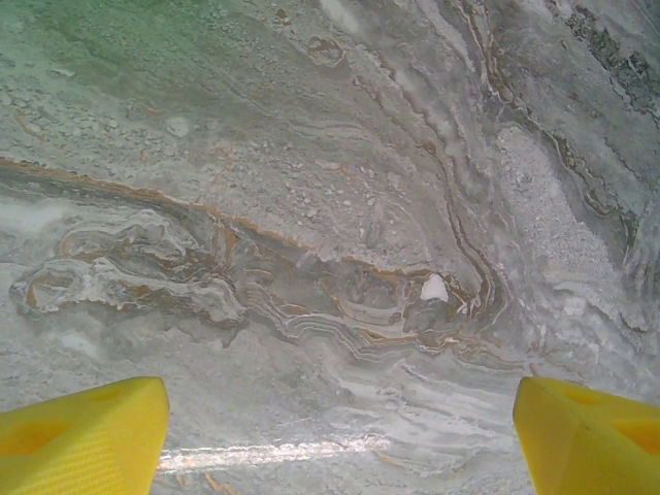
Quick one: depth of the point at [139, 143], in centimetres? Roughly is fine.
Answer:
Approximately 20 centimetres
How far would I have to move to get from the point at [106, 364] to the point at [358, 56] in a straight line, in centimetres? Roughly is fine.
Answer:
Approximately 22 centimetres
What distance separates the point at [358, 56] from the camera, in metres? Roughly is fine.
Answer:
Approximately 0.24 metres
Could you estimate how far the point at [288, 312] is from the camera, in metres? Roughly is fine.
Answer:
Approximately 0.23 metres
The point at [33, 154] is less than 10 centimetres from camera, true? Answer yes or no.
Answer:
No
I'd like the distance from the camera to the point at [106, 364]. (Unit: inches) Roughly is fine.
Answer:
Approximately 8 inches
